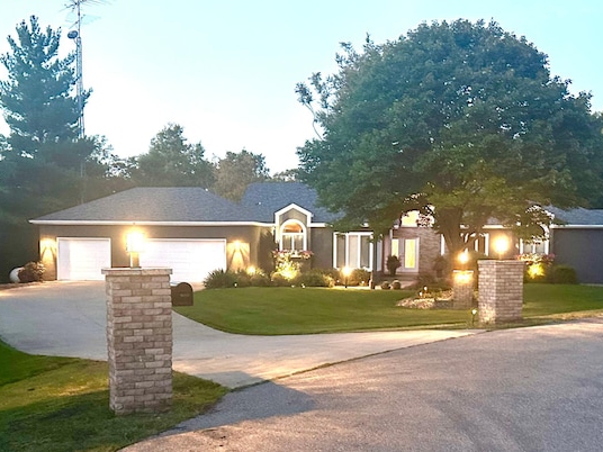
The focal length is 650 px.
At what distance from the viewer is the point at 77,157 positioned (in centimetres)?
3984

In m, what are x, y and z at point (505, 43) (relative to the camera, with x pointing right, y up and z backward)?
(6.56, 5.87, -20.74)

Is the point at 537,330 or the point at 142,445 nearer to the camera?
the point at 142,445

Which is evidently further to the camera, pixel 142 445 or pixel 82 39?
pixel 82 39

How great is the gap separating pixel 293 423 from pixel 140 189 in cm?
2902

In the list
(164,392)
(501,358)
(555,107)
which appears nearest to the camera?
(164,392)

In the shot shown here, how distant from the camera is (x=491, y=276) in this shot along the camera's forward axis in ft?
44.6

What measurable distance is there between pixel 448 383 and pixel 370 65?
15848 millimetres

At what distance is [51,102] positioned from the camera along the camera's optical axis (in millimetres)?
40059

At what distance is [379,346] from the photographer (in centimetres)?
1095

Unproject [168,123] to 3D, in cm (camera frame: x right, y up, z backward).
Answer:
(-1295, 1000, -6277)

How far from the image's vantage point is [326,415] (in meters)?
6.53

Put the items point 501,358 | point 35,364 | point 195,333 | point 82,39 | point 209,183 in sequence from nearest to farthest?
point 501,358, point 35,364, point 195,333, point 82,39, point 209,183

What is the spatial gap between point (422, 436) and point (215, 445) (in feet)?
6.03

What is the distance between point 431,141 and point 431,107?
1.09m

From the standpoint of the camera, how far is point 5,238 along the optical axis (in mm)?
33245

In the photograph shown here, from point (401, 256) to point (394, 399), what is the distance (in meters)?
25.7

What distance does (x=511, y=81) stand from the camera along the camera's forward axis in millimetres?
19411

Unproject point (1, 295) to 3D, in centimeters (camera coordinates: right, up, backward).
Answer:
(-1069, -247, -2303)

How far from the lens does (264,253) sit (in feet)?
101

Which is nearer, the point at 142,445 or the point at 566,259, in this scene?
the point at 142,445

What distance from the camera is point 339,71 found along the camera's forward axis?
47.4 metres

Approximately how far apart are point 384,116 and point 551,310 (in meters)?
7.66
